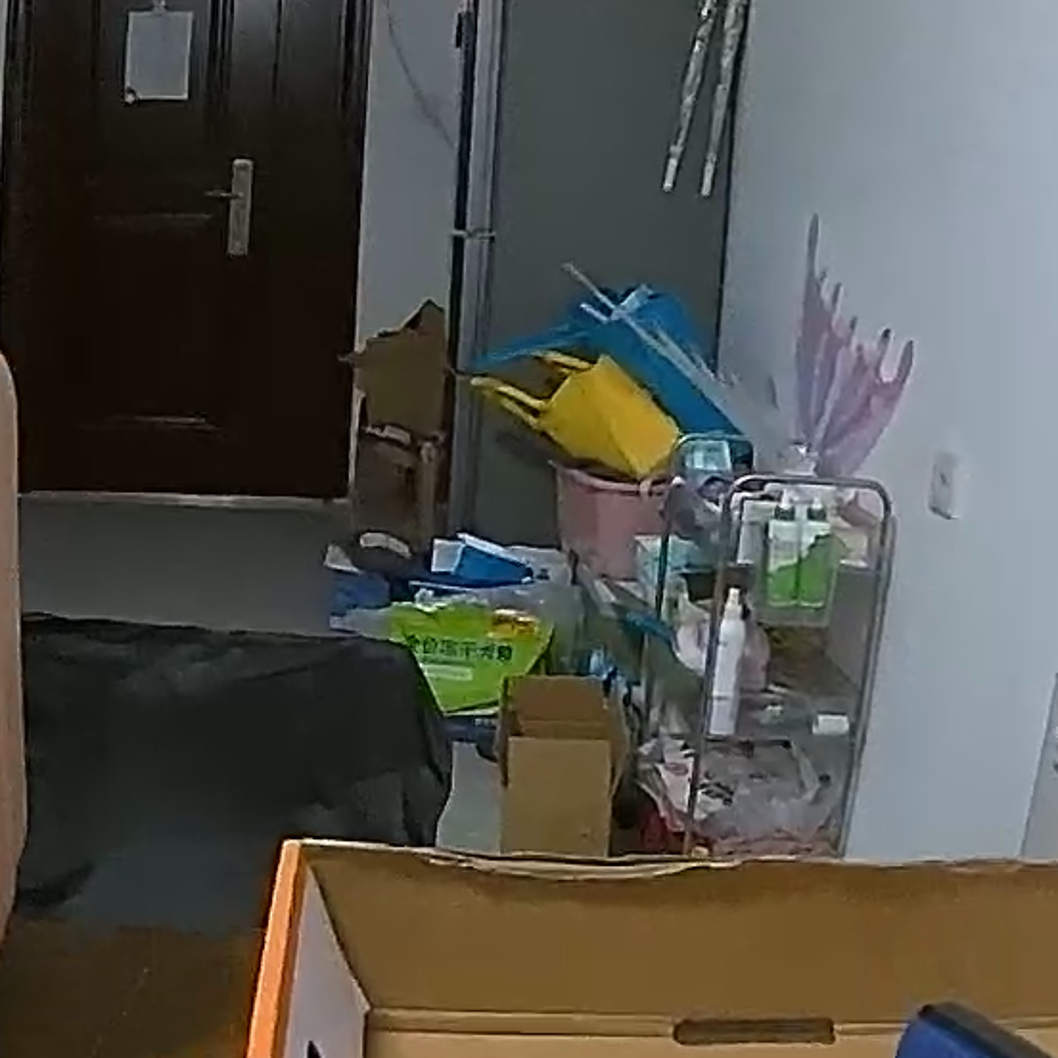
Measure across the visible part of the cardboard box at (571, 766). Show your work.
Physical span ~ 18.1 cm
Edges: (501, 766), (621, 766)
Apparent span = 621 - 501 = 120 px
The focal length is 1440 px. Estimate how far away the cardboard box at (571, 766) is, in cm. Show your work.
Depth = focal length * physical span / apparent span = 1440 * 18.1 / 120 = 217.2 cm
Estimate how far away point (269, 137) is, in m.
4.427
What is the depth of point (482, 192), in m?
2.823
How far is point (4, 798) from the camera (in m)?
0.460
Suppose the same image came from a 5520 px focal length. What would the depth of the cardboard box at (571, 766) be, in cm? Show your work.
Depth = focal length * physical span / apparent span = 5520 * 18.1 / 120 = 832.6 cm
